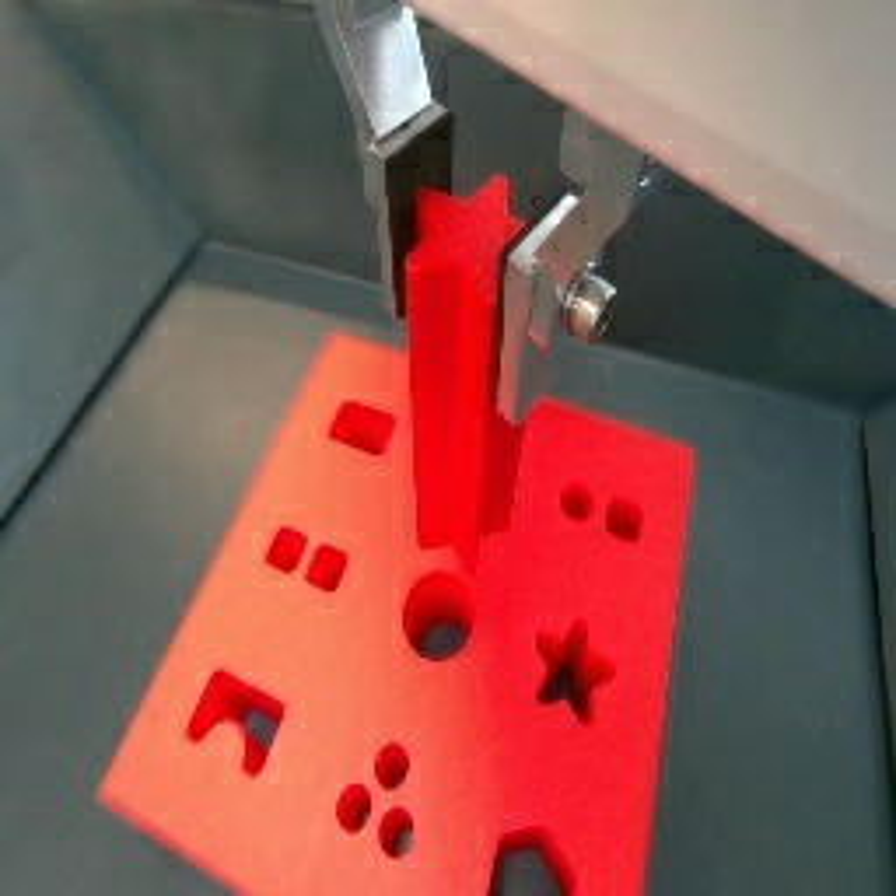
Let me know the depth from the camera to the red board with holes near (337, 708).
25.0 centimeters.

